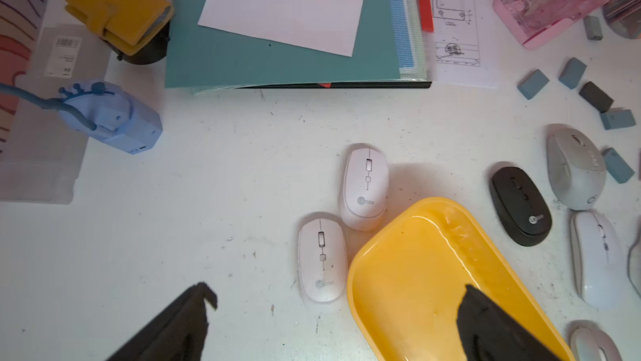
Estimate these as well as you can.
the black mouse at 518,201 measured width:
2.4 inches.
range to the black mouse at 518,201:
13.9 inches.
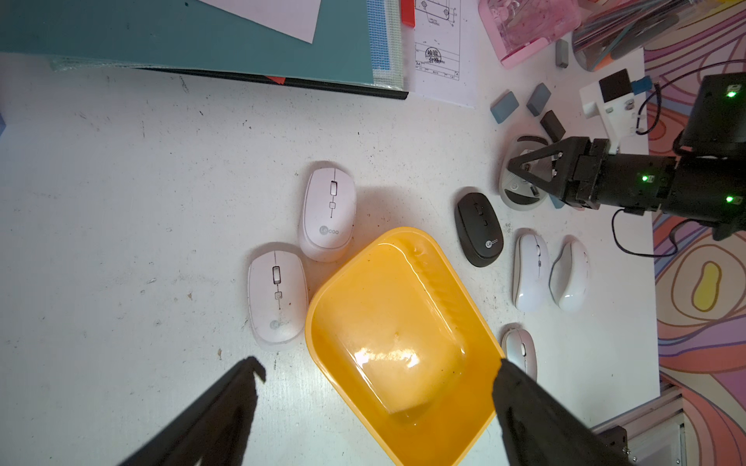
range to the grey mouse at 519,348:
15.2 inches.
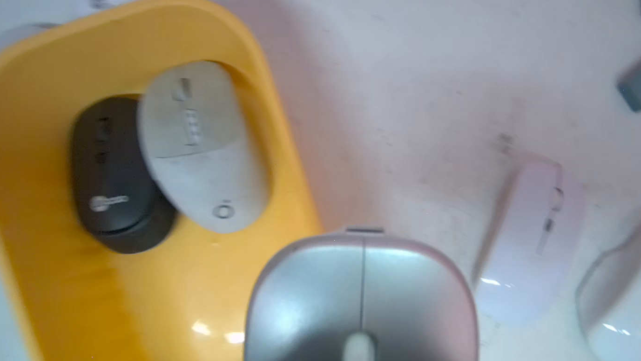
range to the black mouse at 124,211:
8.0 inches.
